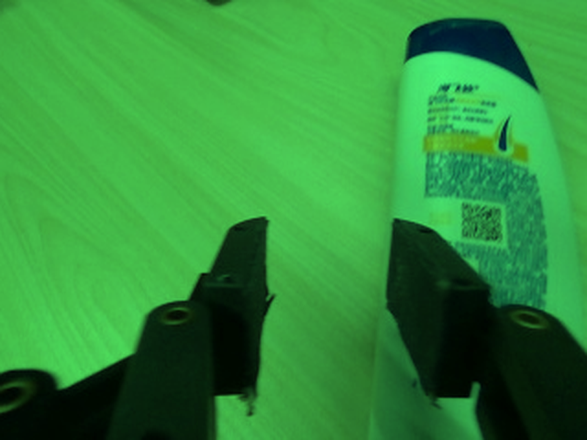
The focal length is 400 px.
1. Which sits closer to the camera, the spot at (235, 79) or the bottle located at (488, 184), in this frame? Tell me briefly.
Looks like the bottle located at (488, 184).
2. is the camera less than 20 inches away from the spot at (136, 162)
yes
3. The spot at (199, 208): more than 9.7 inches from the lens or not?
no
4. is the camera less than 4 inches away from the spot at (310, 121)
no
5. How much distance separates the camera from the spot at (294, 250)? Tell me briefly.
Roughly 6.6 inches.
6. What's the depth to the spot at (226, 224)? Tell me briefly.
Maybe 7.0 inches.
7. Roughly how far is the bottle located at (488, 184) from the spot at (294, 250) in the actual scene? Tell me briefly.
3.0 inches or so.
